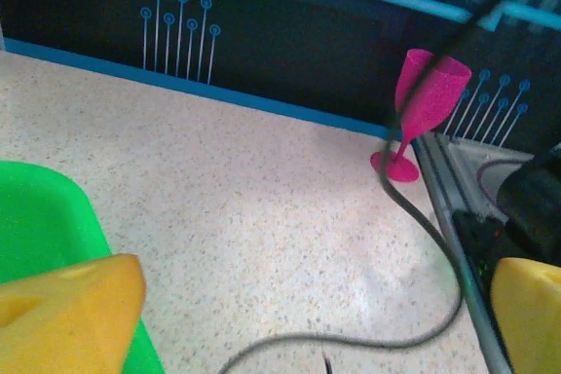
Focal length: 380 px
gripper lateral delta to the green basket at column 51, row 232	0.182 m to the left
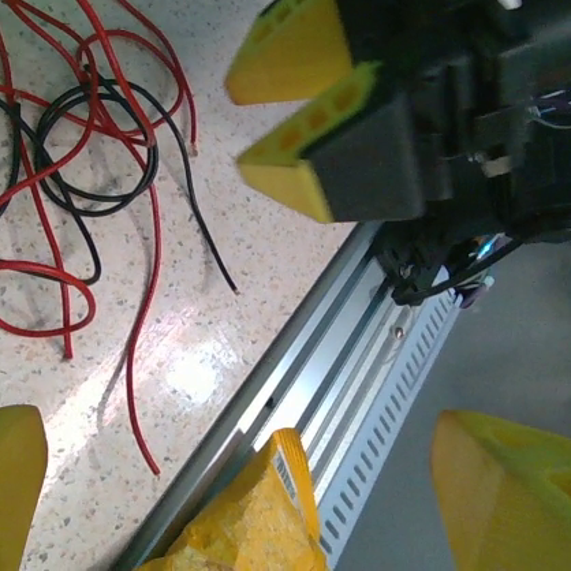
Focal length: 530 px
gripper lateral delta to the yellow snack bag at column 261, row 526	0.013 m to the right
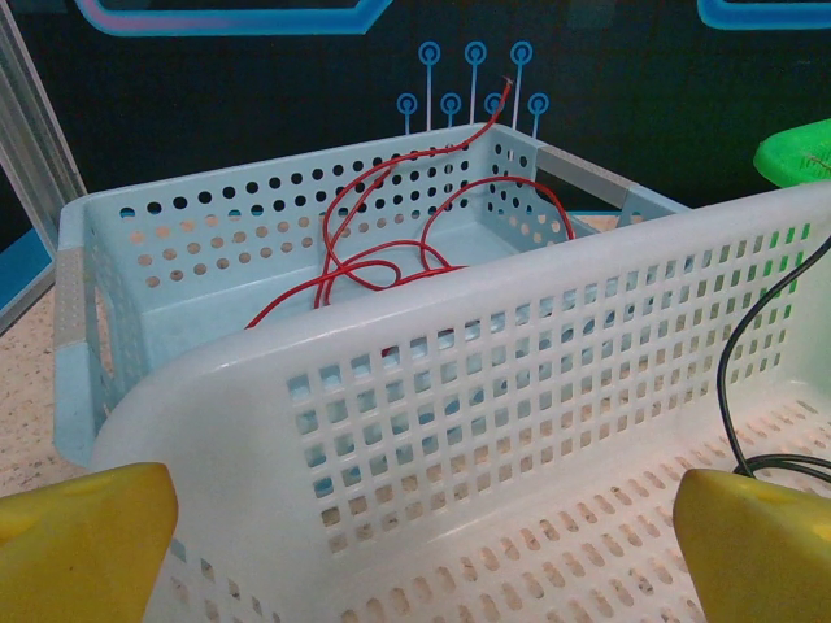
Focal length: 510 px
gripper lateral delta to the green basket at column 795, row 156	0.229 m to the right
